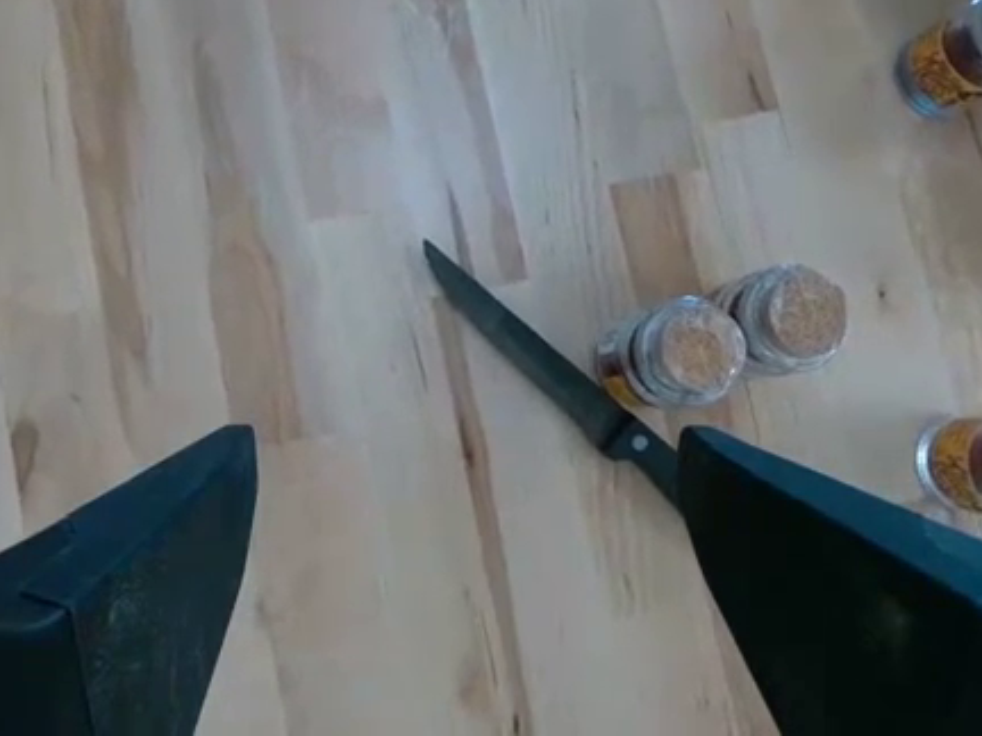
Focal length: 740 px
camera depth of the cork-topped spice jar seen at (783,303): 25.6 cm.
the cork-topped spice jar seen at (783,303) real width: 3.6 cm.
